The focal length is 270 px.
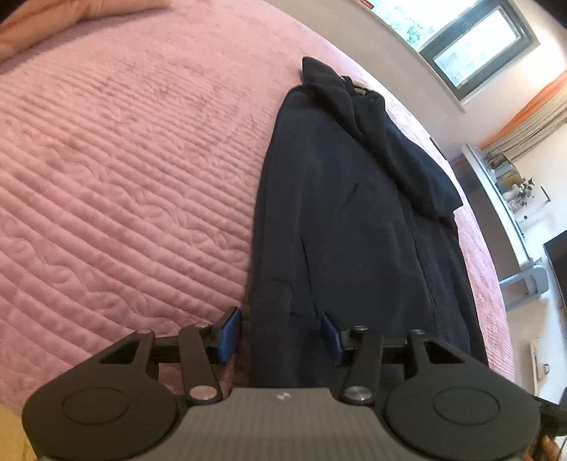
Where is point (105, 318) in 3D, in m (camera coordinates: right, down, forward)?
(-0.094, 0.036, 0.114)

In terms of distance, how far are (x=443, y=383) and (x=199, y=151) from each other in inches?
9.24

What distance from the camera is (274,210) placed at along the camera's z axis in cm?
21.5

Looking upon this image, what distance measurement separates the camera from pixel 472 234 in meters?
0.77

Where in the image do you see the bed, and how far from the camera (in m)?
[124,177], 0.164 m

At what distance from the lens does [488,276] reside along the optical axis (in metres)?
0.70

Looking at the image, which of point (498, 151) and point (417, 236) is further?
point (498, 151)

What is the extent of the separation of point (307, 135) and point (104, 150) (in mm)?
244

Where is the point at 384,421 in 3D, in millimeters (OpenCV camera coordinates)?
(24, 41, 50)

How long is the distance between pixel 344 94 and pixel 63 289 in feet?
1.63

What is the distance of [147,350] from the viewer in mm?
79

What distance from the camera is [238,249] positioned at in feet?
0.63

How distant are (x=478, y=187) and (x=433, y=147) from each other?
1429mm

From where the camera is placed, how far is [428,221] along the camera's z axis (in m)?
0.45

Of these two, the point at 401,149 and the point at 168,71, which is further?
the point at 401,149

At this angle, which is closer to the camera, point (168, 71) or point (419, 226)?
point (168, 71)

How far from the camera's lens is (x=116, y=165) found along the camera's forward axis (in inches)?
6.41

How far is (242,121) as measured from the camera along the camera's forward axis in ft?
0.90
